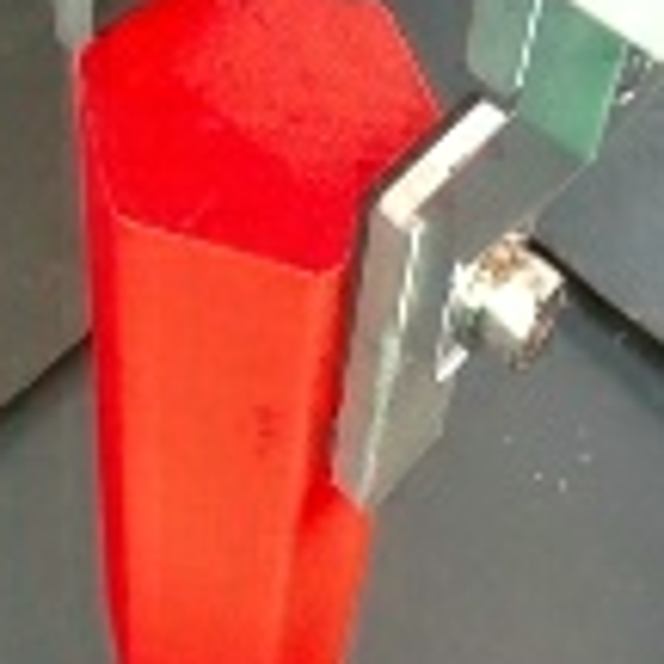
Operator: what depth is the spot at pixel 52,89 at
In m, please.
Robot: 0.299 metres.
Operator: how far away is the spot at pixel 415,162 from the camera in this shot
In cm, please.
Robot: 11.1 centimetres.
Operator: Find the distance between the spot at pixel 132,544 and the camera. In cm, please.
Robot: 14.9 centimetres.
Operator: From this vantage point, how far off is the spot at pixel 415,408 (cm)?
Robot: 12.1 centimetres.
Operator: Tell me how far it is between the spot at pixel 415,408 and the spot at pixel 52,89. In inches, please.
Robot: 8.4 inches.
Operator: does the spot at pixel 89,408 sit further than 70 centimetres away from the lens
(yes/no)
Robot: No.
